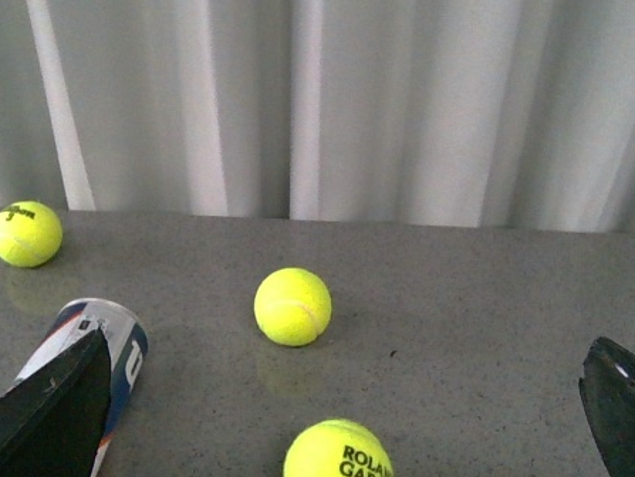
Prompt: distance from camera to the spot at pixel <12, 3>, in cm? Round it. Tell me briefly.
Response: The depth of the spot at pixel <12, 3> is 57cm.

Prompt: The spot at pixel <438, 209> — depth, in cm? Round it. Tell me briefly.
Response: The spot at pixel <438, 209> lies at roughly 70cm from the camera.

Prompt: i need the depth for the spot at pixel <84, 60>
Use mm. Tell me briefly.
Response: In this image, the depth of the spot at pixel <84, 60> is roughly 585mm.

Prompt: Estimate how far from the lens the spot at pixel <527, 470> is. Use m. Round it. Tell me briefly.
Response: The camera is separated from the spot at pixel <527, 470> by 0.41m.

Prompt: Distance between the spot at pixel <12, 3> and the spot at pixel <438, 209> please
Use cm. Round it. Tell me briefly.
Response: The estimated distance from the spot at pixel <438, 209> to the spot at pixel <12, 3> is 53cm.

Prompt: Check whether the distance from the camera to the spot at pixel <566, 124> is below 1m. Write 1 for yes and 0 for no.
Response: 1

